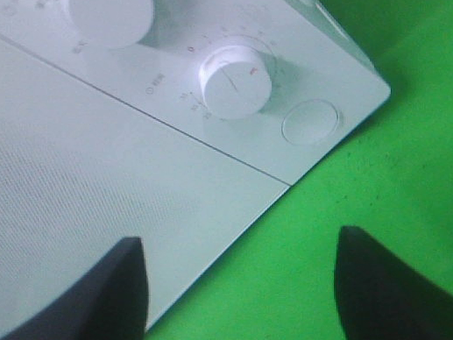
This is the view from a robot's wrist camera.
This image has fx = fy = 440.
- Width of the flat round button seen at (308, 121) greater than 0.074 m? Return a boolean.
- false
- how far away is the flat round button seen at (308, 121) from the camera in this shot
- 0.261 m
